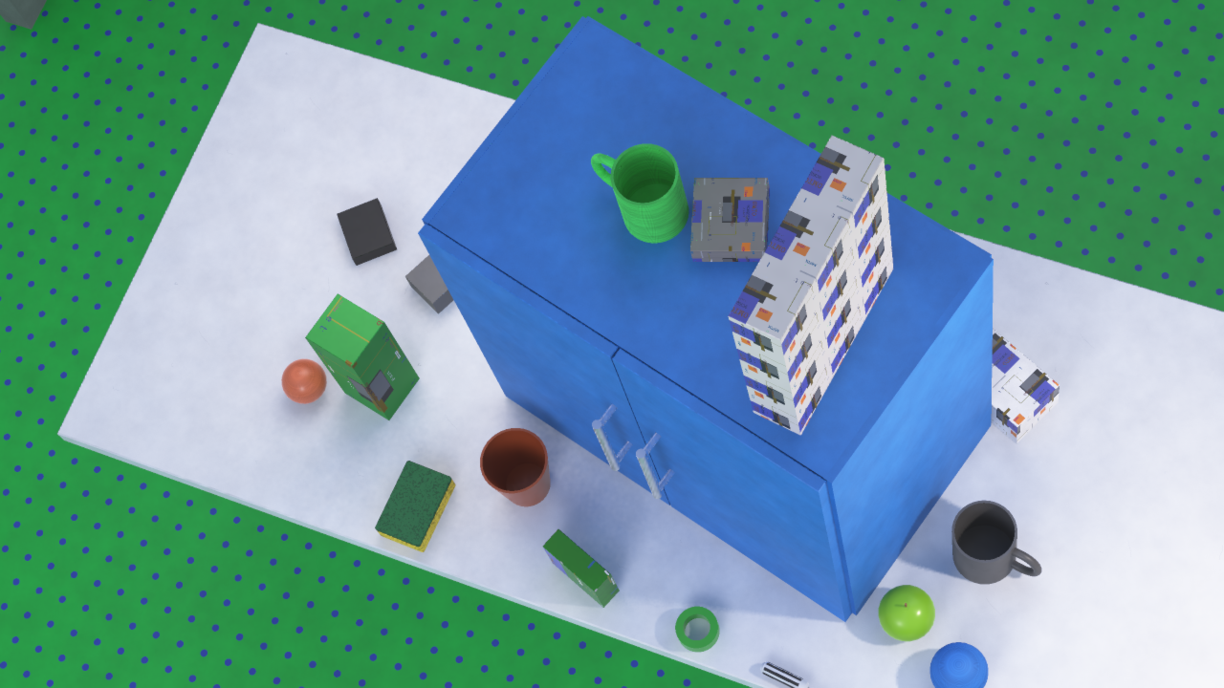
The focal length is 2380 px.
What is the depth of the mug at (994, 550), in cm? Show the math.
Physical size: about 9.2 cm
Opposite edges: (986, 501), (1000, 579)
Size in pixels = sqrt((1000 - 986)^2 + (579 - 501)^2) = 79 px
Depth = focal length * physical size / size in pixels = 2380 * 9.2 / 79 = 277.2 cm
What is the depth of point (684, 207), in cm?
243.2
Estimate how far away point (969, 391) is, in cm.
264.7
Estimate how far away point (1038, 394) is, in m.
2.80
